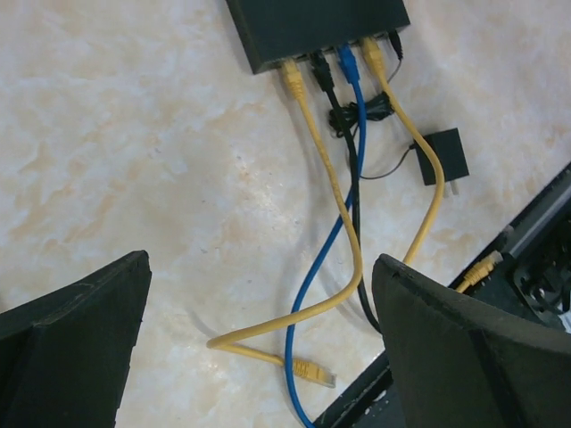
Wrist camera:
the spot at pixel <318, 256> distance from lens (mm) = 332
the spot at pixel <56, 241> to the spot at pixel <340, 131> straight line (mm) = 252
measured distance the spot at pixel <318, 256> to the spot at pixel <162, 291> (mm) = 131
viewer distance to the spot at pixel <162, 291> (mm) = 295
